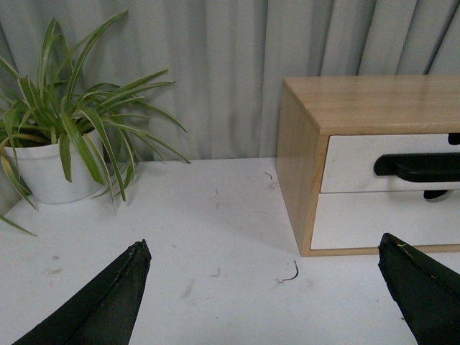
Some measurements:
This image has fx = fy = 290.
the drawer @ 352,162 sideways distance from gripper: 5.4 in to the right.
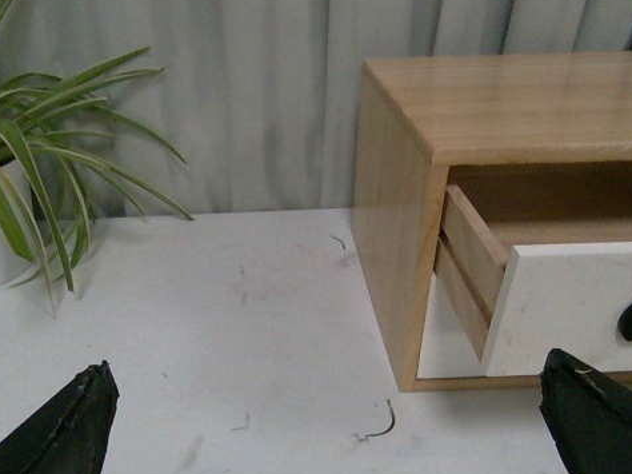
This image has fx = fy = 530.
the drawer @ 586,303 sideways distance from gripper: 5.8 in to the right.
